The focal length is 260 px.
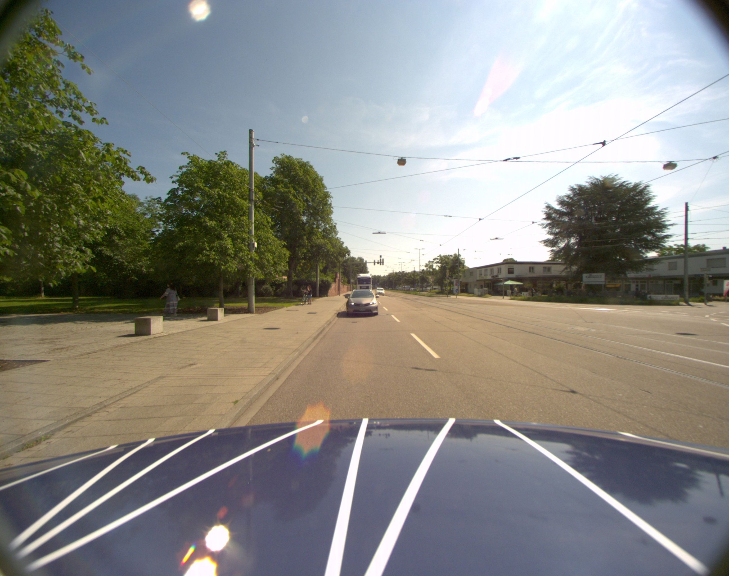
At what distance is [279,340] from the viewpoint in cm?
793

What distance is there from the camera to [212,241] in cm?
1294

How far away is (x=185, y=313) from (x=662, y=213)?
5580cm

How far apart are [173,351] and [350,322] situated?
24.4 feet

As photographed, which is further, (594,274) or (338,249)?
(594,274)

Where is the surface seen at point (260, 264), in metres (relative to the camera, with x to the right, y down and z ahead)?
(-6.38, -1.59, 15.52)

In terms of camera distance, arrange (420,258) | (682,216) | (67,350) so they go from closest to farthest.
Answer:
(67,350), (682,216), (420,258)

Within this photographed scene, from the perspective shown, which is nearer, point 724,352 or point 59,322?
point 724,352

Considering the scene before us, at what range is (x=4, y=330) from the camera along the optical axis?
8.31 m

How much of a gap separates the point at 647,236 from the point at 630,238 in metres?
5.44

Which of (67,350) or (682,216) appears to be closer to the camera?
(67,350)

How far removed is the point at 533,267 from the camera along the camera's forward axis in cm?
5358

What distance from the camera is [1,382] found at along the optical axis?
411 cm

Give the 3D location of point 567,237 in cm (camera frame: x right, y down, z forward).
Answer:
(3186, -843, 4047)

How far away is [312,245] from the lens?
24218mm

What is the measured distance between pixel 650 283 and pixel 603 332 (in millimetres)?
54522

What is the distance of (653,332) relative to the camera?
9.83 meters

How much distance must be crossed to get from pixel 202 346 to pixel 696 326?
63.7 ft

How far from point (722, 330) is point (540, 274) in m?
47.0

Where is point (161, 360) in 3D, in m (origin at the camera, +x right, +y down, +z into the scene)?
(-4.44, 1.51, 5.57)

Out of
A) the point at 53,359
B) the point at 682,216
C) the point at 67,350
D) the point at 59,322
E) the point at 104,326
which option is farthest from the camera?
the point at 682,216

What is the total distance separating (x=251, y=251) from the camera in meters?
14.0

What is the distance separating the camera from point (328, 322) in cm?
1166
